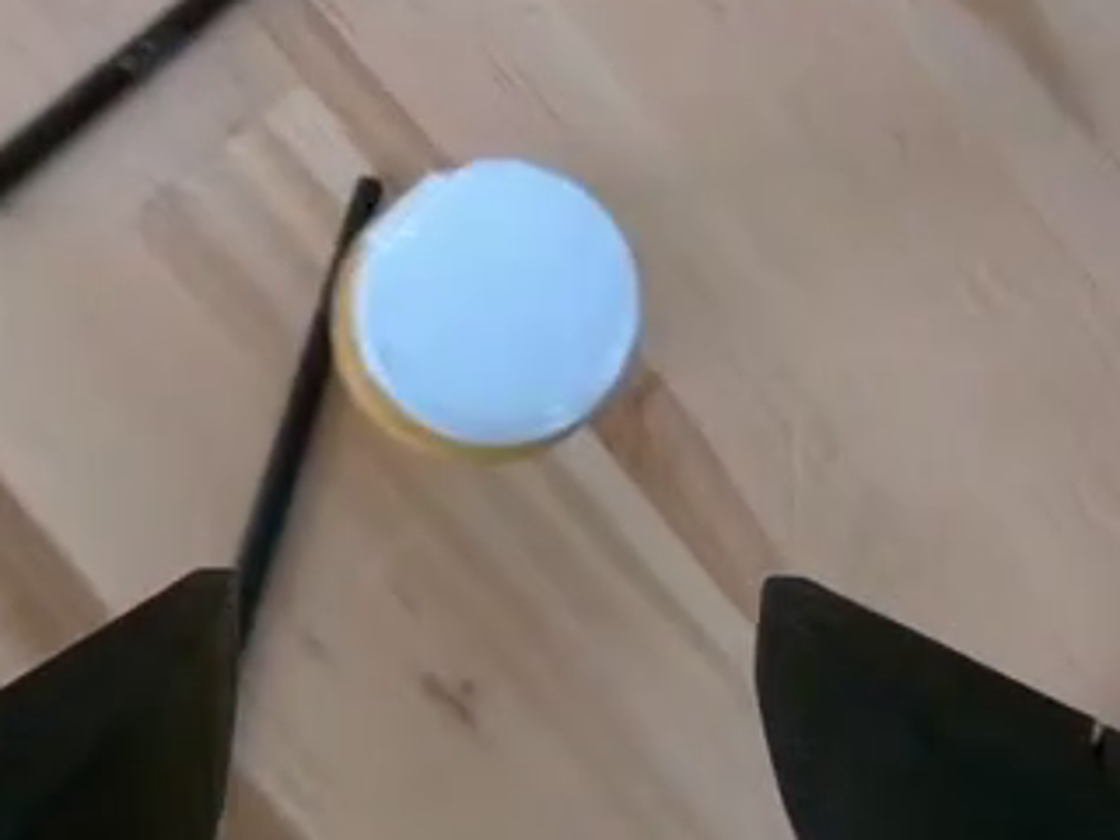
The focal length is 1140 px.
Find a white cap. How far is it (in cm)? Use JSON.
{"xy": [491, 278], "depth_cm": 10.6}
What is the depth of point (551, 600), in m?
0.206
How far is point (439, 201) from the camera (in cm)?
10.6
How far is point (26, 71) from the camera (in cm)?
20.3
